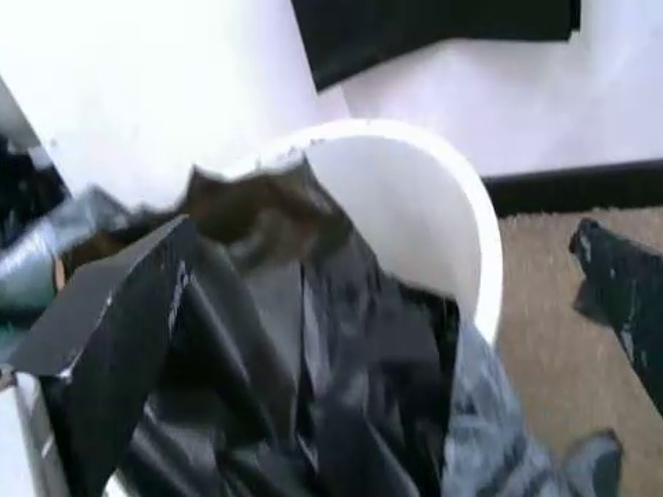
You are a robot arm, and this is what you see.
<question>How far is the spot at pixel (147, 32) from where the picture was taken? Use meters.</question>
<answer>approx. 0.659 m</answer>
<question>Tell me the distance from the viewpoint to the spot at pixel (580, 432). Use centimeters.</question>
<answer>approx. 44.1 cm</answer>
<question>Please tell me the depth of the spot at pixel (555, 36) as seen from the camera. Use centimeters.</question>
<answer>approx. 45.0 cm</answer>
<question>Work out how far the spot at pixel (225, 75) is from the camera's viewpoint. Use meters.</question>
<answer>approx. 0.658 m</answer>
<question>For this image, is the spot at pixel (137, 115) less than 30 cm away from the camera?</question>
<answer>no</answer>
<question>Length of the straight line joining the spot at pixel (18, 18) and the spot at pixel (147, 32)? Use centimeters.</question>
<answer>approx. 24.5 cm</answer>
